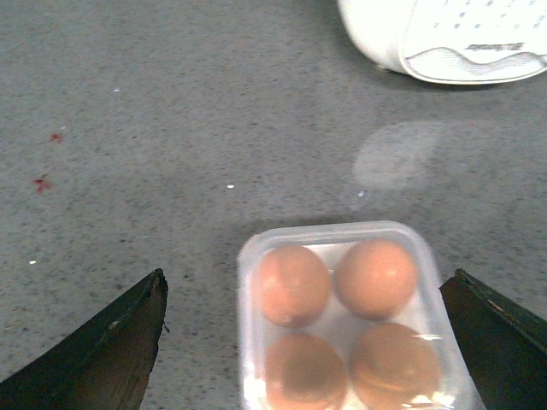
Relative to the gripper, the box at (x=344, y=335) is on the right.
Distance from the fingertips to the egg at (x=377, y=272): 0.076 metres.
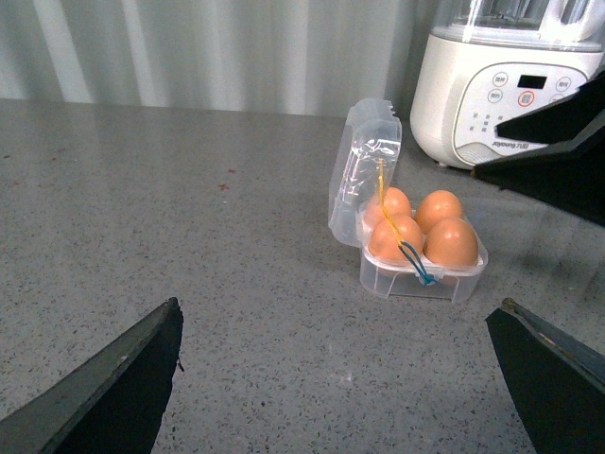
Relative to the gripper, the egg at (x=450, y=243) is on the right.
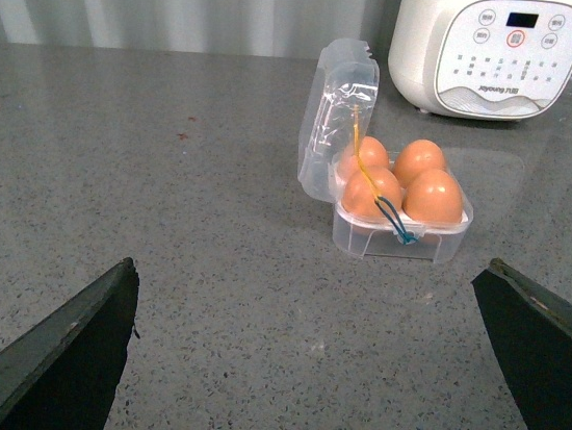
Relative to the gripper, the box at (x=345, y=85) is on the right.
